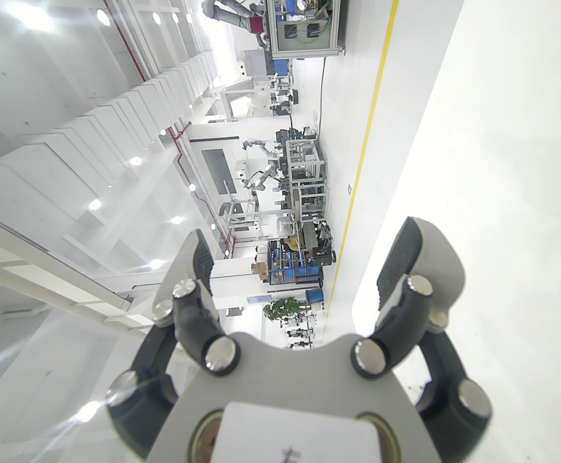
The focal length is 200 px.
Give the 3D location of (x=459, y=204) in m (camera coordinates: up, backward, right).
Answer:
(0.016, -0.252, 0.210)

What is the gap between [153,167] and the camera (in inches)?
206.04

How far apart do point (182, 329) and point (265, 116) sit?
761.4 centimetres

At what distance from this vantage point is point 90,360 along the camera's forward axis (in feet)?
14.530

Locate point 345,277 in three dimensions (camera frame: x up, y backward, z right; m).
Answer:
(-1.085, -3.482, 0.852)

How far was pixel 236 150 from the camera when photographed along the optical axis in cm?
682.6

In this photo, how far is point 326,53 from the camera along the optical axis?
2497mm

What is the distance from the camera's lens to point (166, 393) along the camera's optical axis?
6.1 centimetres

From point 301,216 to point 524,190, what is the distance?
180.15 inches

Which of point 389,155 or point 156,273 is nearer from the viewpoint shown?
point 389,155

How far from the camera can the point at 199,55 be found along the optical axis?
18.939 feet

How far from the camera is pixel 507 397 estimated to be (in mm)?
209

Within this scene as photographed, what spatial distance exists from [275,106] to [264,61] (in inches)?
48.95

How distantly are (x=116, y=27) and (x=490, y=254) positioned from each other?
289.42 inches

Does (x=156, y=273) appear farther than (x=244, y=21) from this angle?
Yes

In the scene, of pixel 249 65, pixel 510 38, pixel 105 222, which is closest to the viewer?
pixel 510 38

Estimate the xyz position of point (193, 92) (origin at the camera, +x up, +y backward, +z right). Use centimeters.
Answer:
(354.7, -556.5, -296.7)

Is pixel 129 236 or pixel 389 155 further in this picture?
pixel 129 236

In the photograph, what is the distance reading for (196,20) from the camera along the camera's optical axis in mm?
5598

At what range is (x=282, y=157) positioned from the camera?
4.421 meters

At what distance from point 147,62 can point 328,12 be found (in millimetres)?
4936

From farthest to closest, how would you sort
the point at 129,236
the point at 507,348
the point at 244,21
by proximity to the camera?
the point at 129,236, the point at 244,21, the point at 507,348

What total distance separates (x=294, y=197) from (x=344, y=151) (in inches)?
74.96
